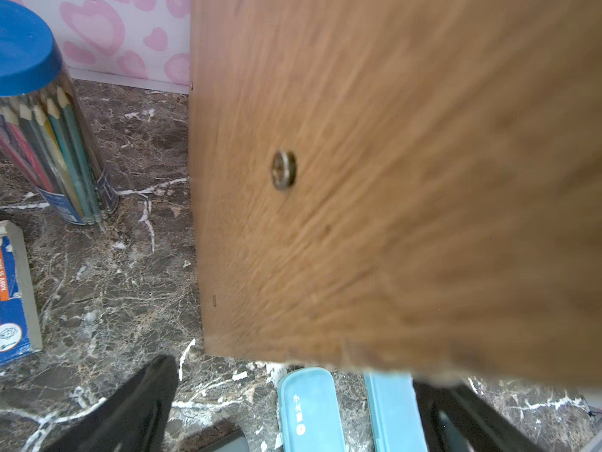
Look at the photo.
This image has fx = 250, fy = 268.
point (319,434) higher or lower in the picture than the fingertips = lower
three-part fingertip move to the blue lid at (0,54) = left 18.0cm, then up 10.6cm, then forward 12.0cm
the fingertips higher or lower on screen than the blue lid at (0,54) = lower
